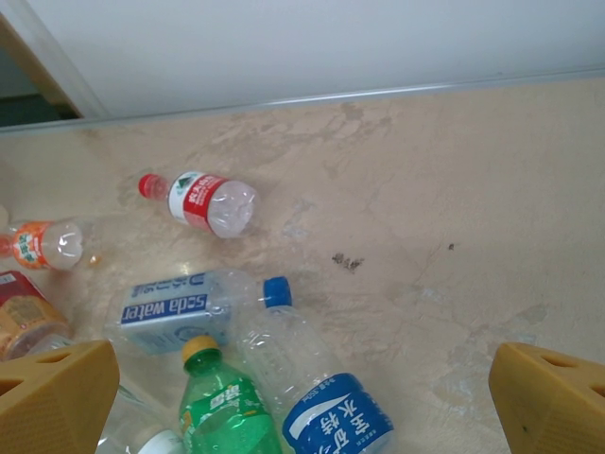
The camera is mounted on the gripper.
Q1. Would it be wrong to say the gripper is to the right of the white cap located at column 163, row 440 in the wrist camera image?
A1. No.

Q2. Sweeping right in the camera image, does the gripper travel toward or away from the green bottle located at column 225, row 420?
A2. Away from.

